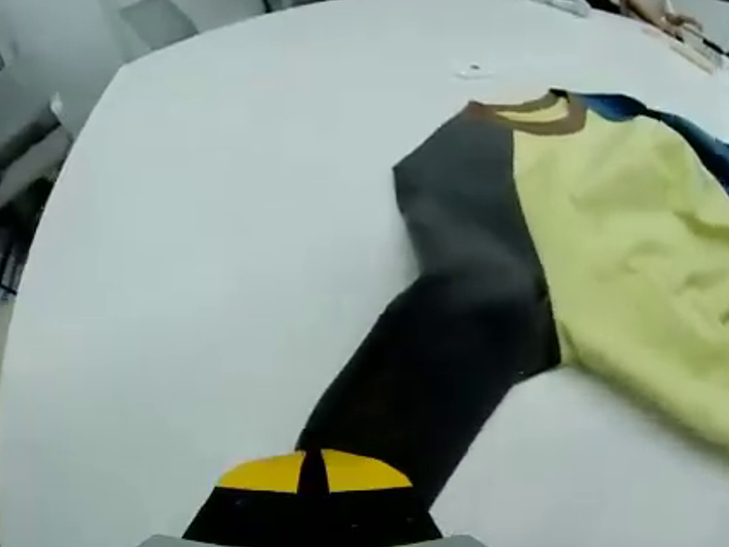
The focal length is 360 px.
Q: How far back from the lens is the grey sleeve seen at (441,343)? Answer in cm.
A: 13.5 cm
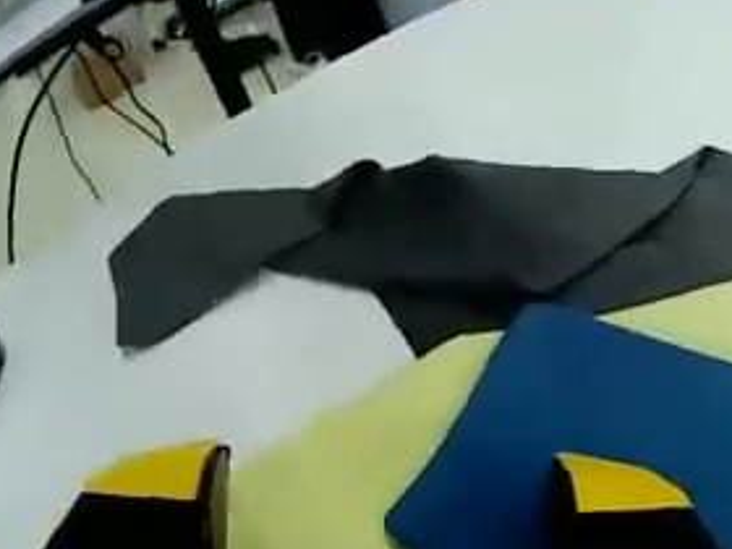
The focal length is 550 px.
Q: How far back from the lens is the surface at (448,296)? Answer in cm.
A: 19.7 cm
